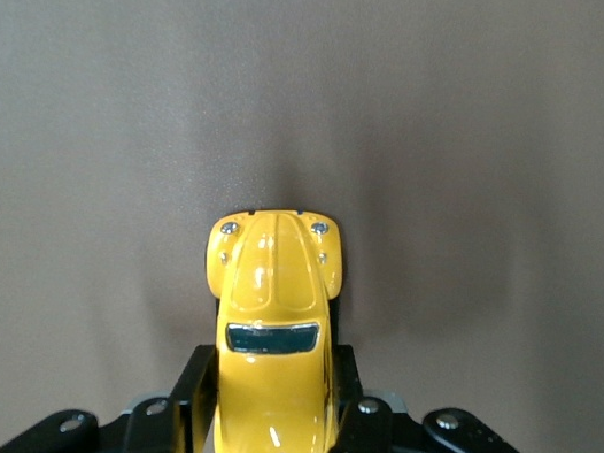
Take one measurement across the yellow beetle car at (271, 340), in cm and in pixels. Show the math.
Real span: about 3.7 cm
Edge pixels: (216, 340), (331, 340)
Span in the image = 331 - 216 = 115 px
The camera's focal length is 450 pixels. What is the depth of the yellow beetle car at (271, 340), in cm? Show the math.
Distance from the camera = focal length * real span / span in the image = 450 * 3.7 / 115 = 14.5 cm
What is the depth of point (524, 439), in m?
0.176
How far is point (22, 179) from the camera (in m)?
0.166
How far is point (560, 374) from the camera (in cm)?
17.3
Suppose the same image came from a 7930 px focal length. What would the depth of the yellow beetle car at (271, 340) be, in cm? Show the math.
Distance from the camera = focal length * real span / span in the image = 7930 * 3.7 / 115 = 255.1 cm
